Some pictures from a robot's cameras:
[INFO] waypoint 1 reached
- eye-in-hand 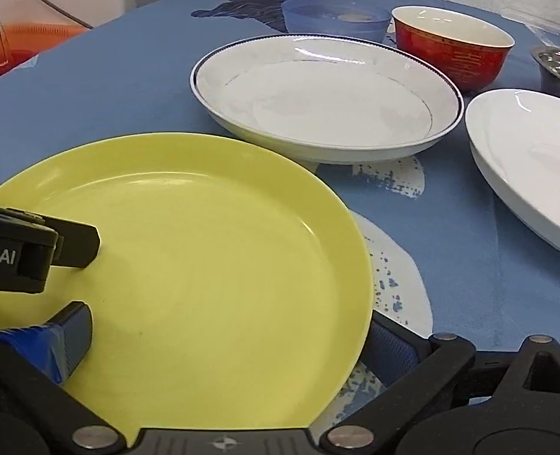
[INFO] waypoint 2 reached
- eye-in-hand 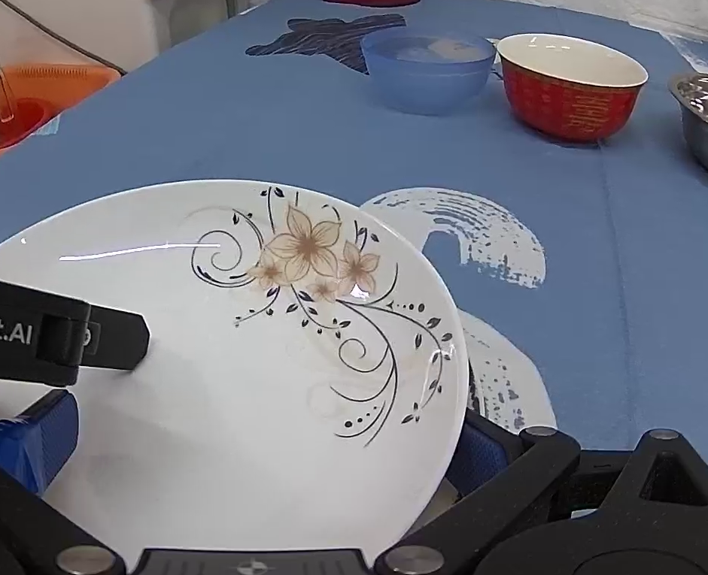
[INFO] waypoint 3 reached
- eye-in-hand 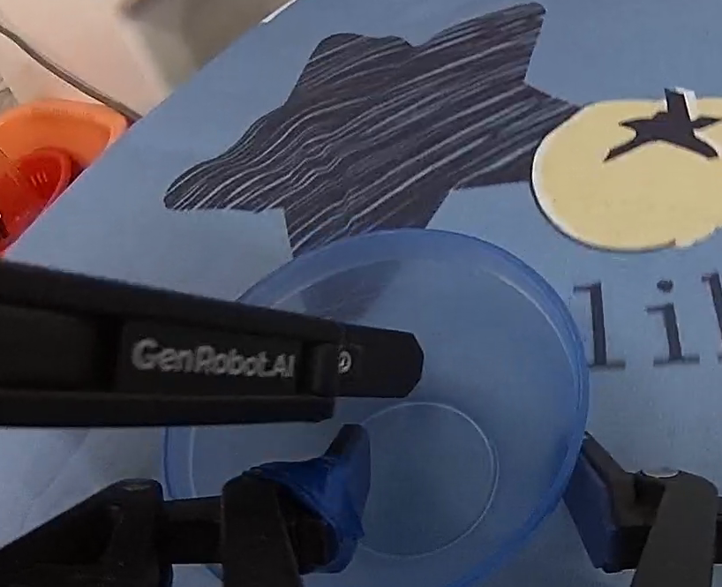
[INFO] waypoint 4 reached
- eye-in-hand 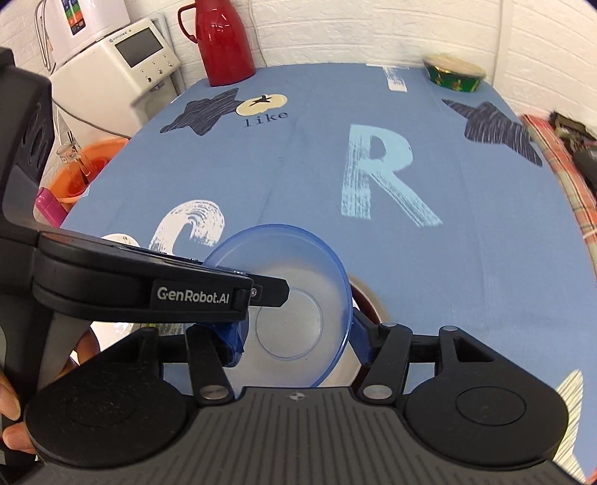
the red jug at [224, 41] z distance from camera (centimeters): 56.3
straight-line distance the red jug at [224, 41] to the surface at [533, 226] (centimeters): 76.2
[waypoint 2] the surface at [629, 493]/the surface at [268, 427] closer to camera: surface at [629, 493]
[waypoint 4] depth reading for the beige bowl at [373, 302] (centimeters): 19.0
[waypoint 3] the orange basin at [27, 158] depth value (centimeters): 68.4
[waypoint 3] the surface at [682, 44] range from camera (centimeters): 27.3
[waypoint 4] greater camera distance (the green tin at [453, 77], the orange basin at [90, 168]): orange basin
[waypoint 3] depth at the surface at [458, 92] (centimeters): 29.9
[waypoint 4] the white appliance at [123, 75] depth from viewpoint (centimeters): 53.5
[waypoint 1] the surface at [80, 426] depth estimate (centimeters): 5.7
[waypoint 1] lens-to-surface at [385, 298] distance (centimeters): 17.6
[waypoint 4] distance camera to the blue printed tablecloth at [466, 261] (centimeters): 24.7
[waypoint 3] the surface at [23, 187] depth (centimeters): 63.8
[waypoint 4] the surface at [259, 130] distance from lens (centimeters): 44.8
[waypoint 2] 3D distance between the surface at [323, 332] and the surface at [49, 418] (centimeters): 8.4
